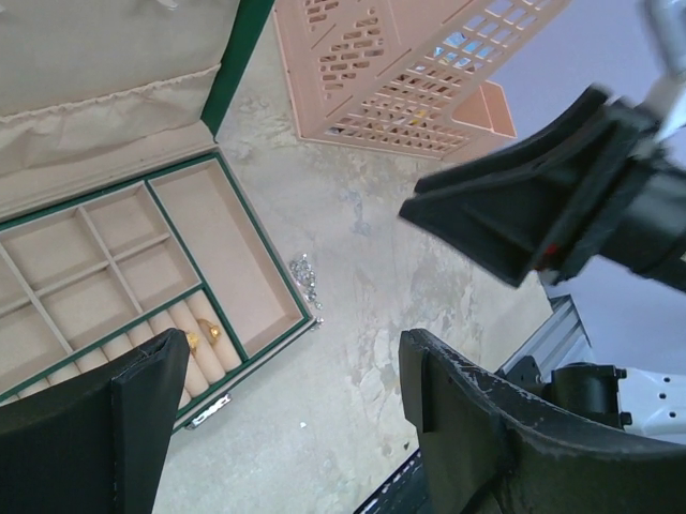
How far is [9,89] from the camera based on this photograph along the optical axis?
0.723ft

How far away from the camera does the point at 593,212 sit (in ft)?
0.761

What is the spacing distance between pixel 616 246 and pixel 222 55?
27.3 centimetres

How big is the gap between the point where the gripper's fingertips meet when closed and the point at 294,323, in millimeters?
228

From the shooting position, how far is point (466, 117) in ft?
2.001

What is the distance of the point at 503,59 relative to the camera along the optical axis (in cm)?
44.2

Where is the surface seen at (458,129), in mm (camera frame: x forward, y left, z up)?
(588, -144, 161)

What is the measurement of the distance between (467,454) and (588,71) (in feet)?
2.456

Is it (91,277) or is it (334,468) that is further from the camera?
(334,468)

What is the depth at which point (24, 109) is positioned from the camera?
23.6 centimetres

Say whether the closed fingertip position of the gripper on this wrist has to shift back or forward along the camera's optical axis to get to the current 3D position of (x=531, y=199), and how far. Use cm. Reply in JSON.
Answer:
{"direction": "forward", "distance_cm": 9.5}

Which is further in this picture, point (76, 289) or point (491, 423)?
point (76, 289)

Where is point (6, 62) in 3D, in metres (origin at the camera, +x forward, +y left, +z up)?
(0.209, 0.159, 0.092)

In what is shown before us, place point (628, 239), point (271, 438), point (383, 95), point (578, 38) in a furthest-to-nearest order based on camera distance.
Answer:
1. point (578, 38)
2. point (383, 95)
3. point (271, 438)
4. point (628, 239)

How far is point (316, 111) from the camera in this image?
1.606 ft

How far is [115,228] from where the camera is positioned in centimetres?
31.0

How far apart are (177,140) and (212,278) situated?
0.109 metres

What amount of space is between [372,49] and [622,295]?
59.2 centimetres

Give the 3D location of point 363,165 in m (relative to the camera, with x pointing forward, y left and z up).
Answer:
(0.568, -0.025, 0.112)

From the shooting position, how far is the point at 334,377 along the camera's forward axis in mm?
455

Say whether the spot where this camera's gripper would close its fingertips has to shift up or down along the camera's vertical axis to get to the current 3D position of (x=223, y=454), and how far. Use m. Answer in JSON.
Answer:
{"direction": "down", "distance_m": 0.132}

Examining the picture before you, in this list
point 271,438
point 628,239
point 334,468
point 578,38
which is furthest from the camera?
point 578,38

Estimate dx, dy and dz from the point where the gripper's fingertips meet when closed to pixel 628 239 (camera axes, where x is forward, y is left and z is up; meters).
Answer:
(0.092, -0.160, 0.035)

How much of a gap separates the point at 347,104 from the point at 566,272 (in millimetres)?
288

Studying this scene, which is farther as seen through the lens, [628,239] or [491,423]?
[628,239]

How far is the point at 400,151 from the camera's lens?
61.4cm
